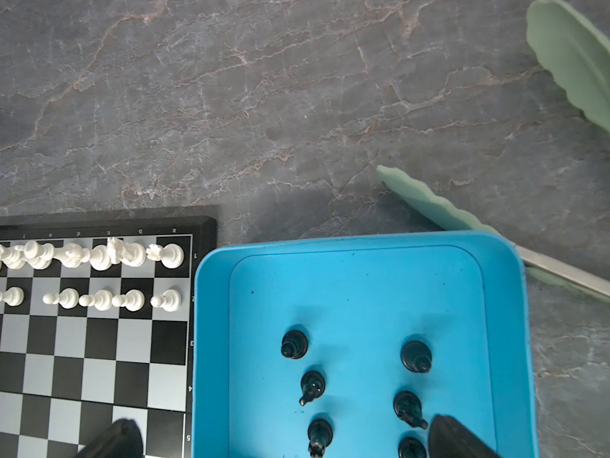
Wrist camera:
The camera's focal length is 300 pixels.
Which side of the white pawn at pixel (168,301) would you tap to send it toward the middle of the picture, right or left?
a) left
b) right
Answer: a
To centre the board at pixel (48,371) by trimming the frame, which side should I trim, left or right?
a) right
b) left
Answer: a
Suppose the white pawn at pixel (168,301) moved straight down the image without any sideways drift. Would it end up in the left half of the frame?
a) yes
b) no
Answer: a
To set a sponge in the same half of the image as the part of the board at pixel (48,371), should the robot put it in the right or left half?
a) left
b) right
Answer: a
